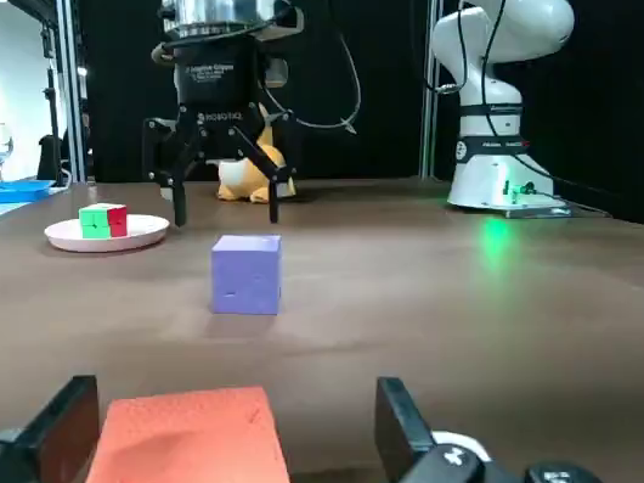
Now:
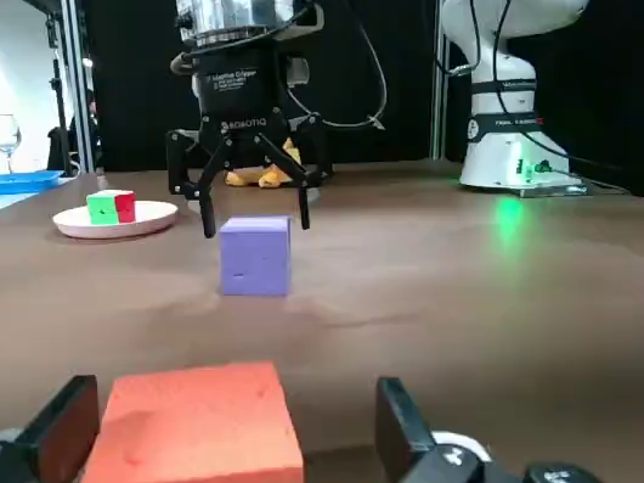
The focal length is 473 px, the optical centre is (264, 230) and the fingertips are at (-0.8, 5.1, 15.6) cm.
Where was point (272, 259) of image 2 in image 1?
[264, 278]
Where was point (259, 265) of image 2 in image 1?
[250, 284]
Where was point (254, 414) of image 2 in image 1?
[245, 440]
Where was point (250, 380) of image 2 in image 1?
[241, 404]
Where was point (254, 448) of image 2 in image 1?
[245, 474]
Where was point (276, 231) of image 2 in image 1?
[268, 251]
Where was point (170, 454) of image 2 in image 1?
[164, 479]
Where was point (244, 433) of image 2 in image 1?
[235, 459]
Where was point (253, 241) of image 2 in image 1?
[245, 260]
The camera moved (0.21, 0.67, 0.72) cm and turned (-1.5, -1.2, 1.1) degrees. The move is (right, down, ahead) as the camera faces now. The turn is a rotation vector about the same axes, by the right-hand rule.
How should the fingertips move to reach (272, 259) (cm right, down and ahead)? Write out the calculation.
Match in image 1: (264, 278)
Lens distortion: small
Corrected for the turn = (264, 278) rotated by (1.5, 1.2, -1.1) degrees = (275, 265)
Parallax in y = 265 - 259 = 6 px, too small to triangulate
Estimated depth: about 41.5 cm
Right of the camera = (x - centre x) * depth / focal length = (272 - 264) * 41.5 / 473 = 0.7 cm
Down from the camera = (y - centre y) * depth / focal length = (259 - 230) * 41.5 / 473 = 2.5 cm
From the fingertips = (right, down, depth) - fingertips = (0.7, 2.5, 41.5) - (-0.8, 5.1, 15.6) = (1.5, -2.6, 25.9) cm
Between the fingers? no
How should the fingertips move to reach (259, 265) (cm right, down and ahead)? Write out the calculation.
Match in image 1: (250, 284)
Lens distortion: small
Corrected for the turn = (250, 284) rotated by (1.5, 1.2, -1.1) degrees = (261, 272)
Parallax in y = 272 - 265 = 7 px, too small to triangulate
Estimated depth: about 41.8 cm
Right of the camera = (x - centre x) * depth / focal length = (259 - 264) * 41.8 / 473 = -0.4 cm
Down from the camera = (y - centre y) * depth / focal length = (265 - 230) * 41.8 / 473 = 3.1 cm
From the fingertips = (right, down, depth) - fingertips = (-0.4, 3.1, 41.8) - (-0.8, 5.1, 15.6) = (0.4, -2.0, 26.2) cm
Between the fingers? no
